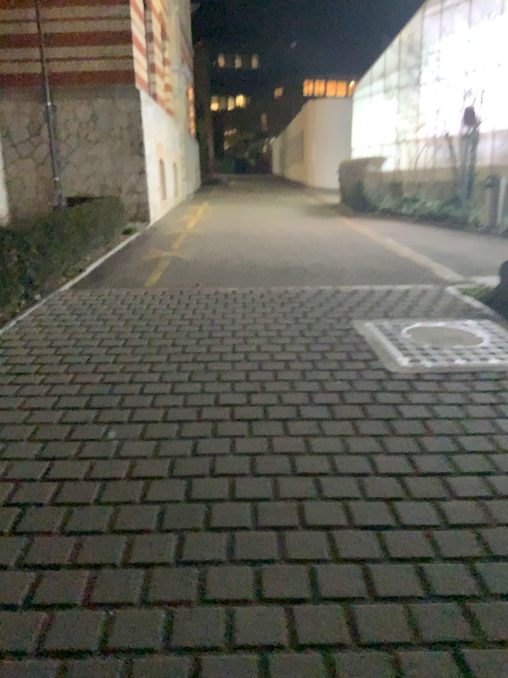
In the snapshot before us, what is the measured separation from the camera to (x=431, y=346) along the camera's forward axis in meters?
4.52

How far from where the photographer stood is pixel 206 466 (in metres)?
2.79

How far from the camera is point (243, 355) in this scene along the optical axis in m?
4.35

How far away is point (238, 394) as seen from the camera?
3635 millimetres

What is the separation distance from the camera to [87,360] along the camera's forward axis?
4.21m

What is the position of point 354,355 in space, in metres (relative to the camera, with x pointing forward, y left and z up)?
(4.34, -0.78, -0.18)

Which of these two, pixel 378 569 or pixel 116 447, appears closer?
pixel 378 569

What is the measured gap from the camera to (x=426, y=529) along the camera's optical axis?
2.31m

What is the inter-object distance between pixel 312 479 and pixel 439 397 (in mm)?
1308

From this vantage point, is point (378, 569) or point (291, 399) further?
point (291, 399)

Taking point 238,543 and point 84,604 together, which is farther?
point 238,543

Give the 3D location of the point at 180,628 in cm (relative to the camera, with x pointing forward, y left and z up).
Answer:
(182, 23, -95)

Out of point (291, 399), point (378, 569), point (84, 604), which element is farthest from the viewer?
point (291, 399)

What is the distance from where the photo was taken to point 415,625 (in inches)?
72.6

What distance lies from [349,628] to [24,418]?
2232mm

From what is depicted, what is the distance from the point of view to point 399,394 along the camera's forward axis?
11.9ft

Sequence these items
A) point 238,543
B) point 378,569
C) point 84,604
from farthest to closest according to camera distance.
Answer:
point 238,543, point 378,569, point 84,604

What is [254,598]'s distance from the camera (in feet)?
6.37

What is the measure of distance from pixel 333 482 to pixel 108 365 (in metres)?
2.07

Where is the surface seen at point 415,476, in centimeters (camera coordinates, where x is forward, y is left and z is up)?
(270, -77, -69)

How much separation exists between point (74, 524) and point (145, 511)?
29 centimetres

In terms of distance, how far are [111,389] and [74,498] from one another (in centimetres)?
124

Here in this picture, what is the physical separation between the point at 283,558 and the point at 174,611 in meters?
0.46
